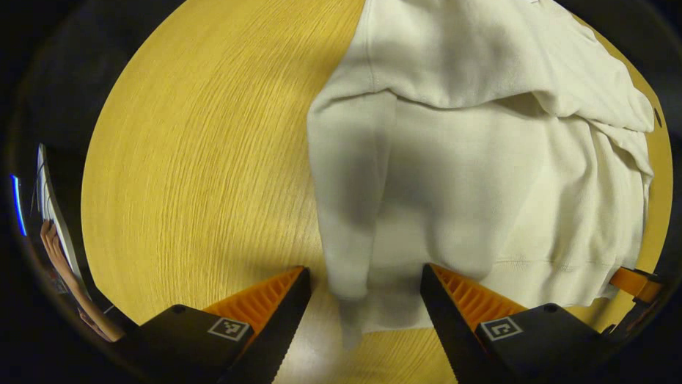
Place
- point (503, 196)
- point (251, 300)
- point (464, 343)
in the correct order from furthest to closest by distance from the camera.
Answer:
point (503, 196) → point (251, 300) → point (464, 343)

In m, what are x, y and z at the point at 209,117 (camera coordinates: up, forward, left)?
(0.067, 0.165, 0.112)

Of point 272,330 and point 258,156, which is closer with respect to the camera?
point 272,330

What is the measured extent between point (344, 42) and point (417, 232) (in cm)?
17.4

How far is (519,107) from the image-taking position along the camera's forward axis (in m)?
0.129

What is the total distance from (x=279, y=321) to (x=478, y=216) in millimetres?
138

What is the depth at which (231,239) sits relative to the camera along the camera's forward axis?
0.165 metres

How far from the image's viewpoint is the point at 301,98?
0.516 feet

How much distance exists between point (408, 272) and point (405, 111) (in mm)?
122

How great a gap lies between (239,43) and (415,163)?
0.198 m

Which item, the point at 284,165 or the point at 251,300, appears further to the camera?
the point at 284,165

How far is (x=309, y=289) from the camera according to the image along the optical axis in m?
0.155

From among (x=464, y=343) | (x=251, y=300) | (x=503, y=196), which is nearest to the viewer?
(x=464, y=343)

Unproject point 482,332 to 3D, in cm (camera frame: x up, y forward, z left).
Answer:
(-6.2, 6.0, -4.9)

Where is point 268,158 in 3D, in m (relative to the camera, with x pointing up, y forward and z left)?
(0.026, 0.161, 0.053)

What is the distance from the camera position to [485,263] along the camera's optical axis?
0.135m

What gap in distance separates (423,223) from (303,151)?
0.319 feet

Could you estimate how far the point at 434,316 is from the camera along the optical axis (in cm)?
11.4

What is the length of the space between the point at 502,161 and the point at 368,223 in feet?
0.343

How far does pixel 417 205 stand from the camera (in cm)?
14.3

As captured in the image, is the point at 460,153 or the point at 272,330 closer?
the point at 272,330

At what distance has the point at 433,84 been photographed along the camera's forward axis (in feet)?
0.428

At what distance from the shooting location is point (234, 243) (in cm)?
16.5
